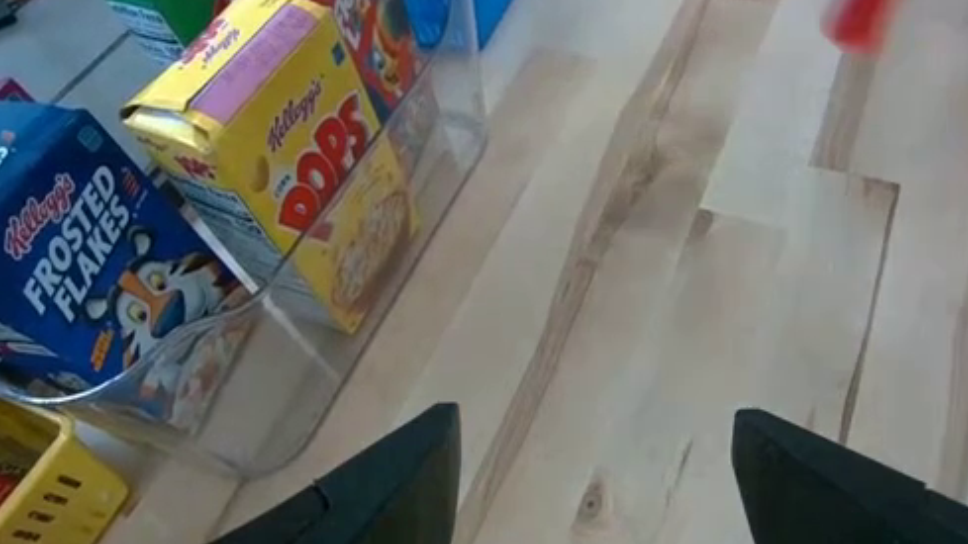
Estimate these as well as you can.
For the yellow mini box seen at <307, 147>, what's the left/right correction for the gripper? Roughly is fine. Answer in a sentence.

The left-right offset of the yellow mini box seen at <307, 147> with respect to the end effector is 10 centimeters left.

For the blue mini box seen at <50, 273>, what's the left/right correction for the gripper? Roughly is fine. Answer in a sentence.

The left-right offset of the blue mini box seen at <50, 273> with respect to the end effector is 17 centimeters left.

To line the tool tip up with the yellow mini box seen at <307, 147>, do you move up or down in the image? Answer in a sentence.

For pointing at the yellow mini box seen at <307, 147>, the required shift in the wrist image is up.

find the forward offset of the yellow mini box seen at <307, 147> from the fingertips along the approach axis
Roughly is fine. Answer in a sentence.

Moving straight along its axis, the tool tip reaches the level of the yellow mini box seen at <307, 147> after 15 centimeters.

